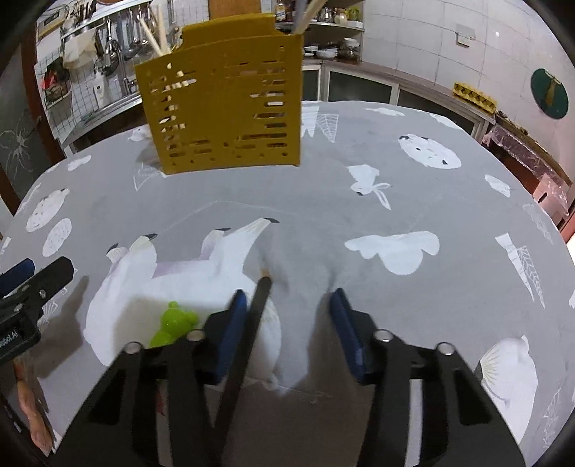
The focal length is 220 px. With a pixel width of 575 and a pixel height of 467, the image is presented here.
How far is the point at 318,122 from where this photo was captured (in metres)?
0.28

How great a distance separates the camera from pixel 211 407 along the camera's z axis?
0.08m

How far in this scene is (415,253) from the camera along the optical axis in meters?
0.14

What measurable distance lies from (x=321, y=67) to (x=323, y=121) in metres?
1.29

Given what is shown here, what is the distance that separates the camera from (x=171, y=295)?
4.94 inches

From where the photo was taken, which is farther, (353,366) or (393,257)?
(393,257)

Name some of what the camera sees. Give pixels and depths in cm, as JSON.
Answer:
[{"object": "dark chopstick", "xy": [252, 331], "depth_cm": 11.2}]

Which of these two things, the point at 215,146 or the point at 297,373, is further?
the point at 215,146

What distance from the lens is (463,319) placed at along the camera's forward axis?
108 millimetres

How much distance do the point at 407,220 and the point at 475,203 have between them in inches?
4.62

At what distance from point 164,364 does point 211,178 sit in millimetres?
179

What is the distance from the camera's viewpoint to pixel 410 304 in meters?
0.12

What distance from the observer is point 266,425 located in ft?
0.26

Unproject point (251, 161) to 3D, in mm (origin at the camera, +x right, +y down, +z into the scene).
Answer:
(-38, -76, 213)

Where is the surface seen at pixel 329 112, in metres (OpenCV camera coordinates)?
(0.064, -0.195, 0.307)

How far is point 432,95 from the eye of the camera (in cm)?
76.9

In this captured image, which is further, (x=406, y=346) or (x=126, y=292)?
(x=126, y=292)

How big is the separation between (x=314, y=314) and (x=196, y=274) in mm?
79
